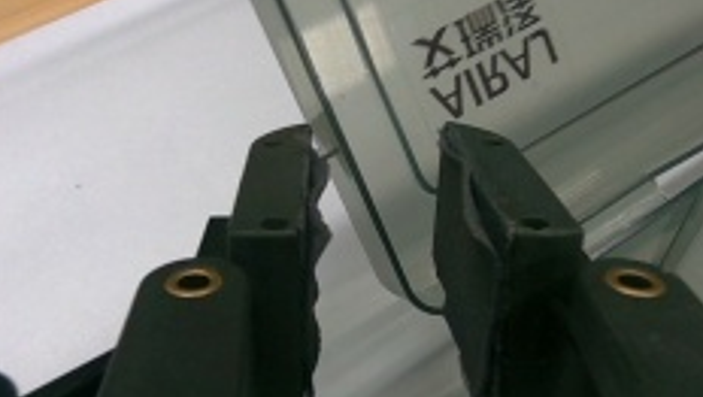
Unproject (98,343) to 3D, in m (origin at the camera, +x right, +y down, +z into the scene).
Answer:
(-0.056, 0.032, 0.142)

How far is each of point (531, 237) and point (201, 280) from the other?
0.04 metres

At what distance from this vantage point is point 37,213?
0.547 feet

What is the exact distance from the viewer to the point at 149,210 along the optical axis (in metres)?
0.17

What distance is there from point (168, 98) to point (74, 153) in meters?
0.03

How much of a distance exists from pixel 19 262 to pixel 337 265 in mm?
78

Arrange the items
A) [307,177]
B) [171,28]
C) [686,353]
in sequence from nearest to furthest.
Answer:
[686,353] → [307,177] → [171,28]

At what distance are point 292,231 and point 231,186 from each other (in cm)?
9.2

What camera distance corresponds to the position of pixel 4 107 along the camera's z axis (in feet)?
0.64

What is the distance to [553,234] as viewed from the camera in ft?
0.25

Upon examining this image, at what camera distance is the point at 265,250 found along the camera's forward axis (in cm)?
8.0

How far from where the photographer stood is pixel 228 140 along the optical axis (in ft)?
0.59

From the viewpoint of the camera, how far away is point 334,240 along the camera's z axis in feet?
0.51

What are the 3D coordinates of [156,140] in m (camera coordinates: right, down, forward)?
(-0.054, -0.016, 0.181)

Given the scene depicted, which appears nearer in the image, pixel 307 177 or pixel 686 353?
pixel 686 353

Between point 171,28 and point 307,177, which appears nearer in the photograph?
point 307,177

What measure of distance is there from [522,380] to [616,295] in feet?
0.07

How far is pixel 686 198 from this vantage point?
10.9 centimetres

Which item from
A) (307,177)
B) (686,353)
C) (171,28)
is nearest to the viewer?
(686,353)

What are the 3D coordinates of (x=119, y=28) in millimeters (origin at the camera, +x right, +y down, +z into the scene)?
(-76, -56, 214)

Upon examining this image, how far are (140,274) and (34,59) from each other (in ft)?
0.32

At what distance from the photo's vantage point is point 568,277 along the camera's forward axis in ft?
0.26
